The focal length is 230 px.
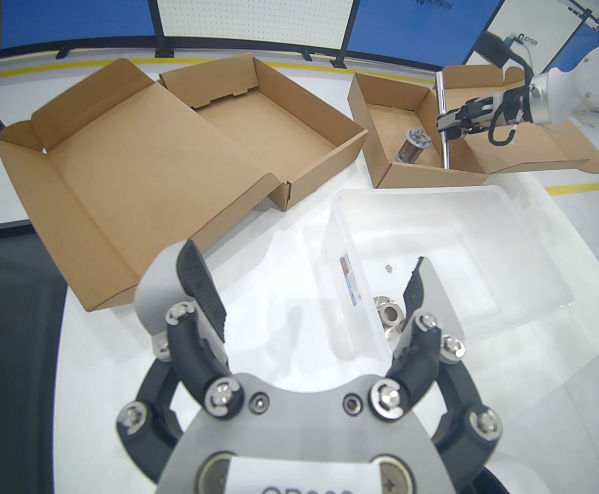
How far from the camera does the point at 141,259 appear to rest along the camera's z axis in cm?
25.6

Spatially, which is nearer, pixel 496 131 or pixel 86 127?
pixel 86 127

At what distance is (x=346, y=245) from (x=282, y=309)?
0.379 ft

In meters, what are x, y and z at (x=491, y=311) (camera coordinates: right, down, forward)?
(0.307, 0.099, 0.335)

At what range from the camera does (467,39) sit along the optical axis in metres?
1.789

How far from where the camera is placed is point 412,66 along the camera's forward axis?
1928 mm

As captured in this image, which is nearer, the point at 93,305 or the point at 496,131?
the point at 93,305

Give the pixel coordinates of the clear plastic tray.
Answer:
(469, 191)

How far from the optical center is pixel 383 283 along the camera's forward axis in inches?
13.05

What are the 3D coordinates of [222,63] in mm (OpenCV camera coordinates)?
(-144, -367, 425)

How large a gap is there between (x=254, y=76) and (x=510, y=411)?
0.743 meters

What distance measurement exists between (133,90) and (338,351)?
19.50 inches

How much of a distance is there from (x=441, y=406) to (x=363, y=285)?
189 mm

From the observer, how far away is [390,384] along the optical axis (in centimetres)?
6.2

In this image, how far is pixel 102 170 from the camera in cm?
29.8

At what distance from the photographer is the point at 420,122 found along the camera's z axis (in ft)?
1.811

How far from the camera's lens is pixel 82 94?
0.297 meters
